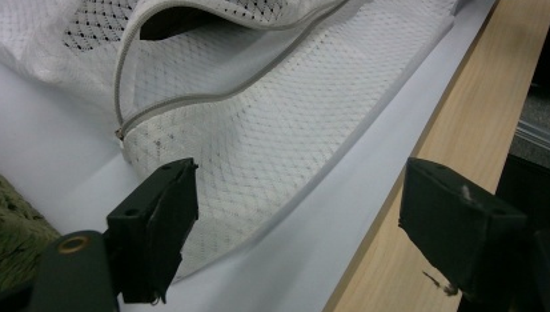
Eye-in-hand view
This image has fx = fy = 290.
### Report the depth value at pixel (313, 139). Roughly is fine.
Roughly 18 centimeters.

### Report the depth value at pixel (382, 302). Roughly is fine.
Roughly 15 centimeters.

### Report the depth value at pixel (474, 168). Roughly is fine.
Roughly 19 centimeters.

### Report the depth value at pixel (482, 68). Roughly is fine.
Roughly 24 centimeters.

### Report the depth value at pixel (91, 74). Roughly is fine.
Roughly 15 centimeters.

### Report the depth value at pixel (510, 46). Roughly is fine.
Roughly 26 centimeters.

